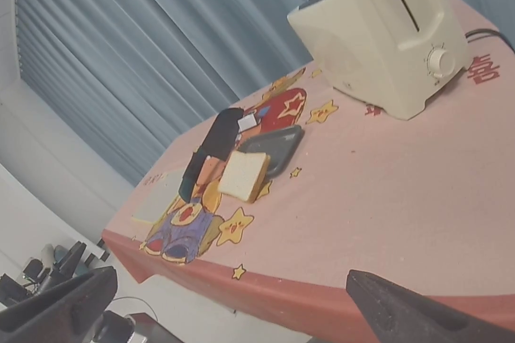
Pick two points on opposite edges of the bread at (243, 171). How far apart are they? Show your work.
Real size ~ 7.6 cm
Endpoints: (234, 198), (251, 152)
Size in pixels = sqrt((251 - 234)**2 + (198 - 152)**2) = 49 px
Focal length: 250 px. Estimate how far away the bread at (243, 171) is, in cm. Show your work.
Depth = focal length * real size / size in pixels = 250 * 7.6 / 49 = 38.8 cm
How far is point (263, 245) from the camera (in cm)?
27.3
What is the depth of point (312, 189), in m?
0.288
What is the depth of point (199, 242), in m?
0.368
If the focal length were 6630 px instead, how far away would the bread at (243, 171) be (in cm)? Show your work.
Depth = focal length * real size / size in pixels = 6630 * 7.6 / 49 = 1028.3 cm
